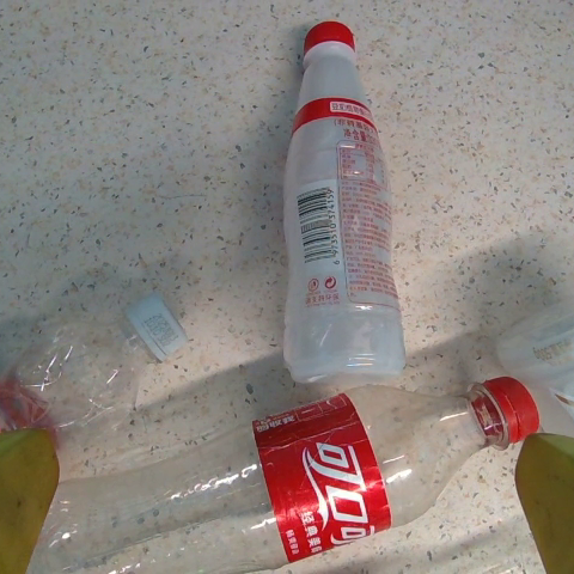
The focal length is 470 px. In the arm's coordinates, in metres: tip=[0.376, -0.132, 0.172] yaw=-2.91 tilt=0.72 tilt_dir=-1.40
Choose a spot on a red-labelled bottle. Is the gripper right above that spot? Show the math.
Red-labelled bottle: pixel (315, 480)
Where the gripper would land: (273, 428)
Error right in the image ≈ 0.016 m
Error up in the image ≈ -0.019 m
Image right, in the arm's axes = (cos(yaw), sin(yaw)) = (cos(-2.91), sin(-2.91)) = (-0.973, -0.230)
Image up, in the arm's axes = (-sin(yaw), cos(yaw)) = (0.230, -0.973)
Move = error right × image right + error up × image up = 0.016 × (-0.973, -0.230) + (-0.019) × (0.230, -0.973) = (-0.020, 0.015) m
Goal = tip + move = (0.376, -0.132) + (-0.020, 0.015) = (0.356, -0.117) m
Distance to move = √((-0.020)² + 0.015²) = 0.025 m
Lined up (within 0.02 m)? 0.025 ≥ 0.02, so no
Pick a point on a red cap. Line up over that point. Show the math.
Red cap: pixel (329, 35)
Where the gripper would land: (273, 428)
Error right in the image ≈ 0.032 m
Error up in the image ≈ 0.214 m
Image right, in the arm's axes = (cos(yaw), sin(yaw)) = (cos(-2.91), sin(-2.91)) = (-0.973, -0.230)
Image up, in the arm's axes = (-sin(yaw), cos(yaw)) = (0.230, -0.973)
Move = error right × image right + error up × image up = 0.032 × (-0.973, -0.230) + 0.214 × (0.230, -0.973) = (0.018, -0.216) m
Goal = tip + move = (0.376, -0.132) + (0.018, -0.216) = (0.394, -0.348) m
Distance to move = √(0.018² + (-0.216)²) = 0.217 m
Lined up already (within 0.02 m)? 0.217 ≥ 0.02, so no
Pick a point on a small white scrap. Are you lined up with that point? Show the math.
Small white scrap: pixel (157, 327)
Where the gripper would land: (273, 428)
Error right in the image ≈ -0.053 m
Error up in the image ≈ 0.044 m
Image right, in the arm's axes = (cos(yaw), sin(yaw)) = (cos(-2.91), sin(-2.91)) = (-0.973, -0.230)
Image up, in the arm's axes = (-sin(yaw), cos(yaw)) = (0.230, -0.973)
Move = error right × image right + error up × image up = -0.053 × (-0.973, -0.230) + 0.044 × (0.230, -0.973) = (0.062, -0.031) m
Goal = tip + move = (0.376, -0.132) + (0.062, -0.031) = (0.438, -0.163) m
Distance to move = √(0.062² + (-0.031)²) = 0.069 m
Lined up (within 0.02 m)? 0.069 ≥ 0.02, so no
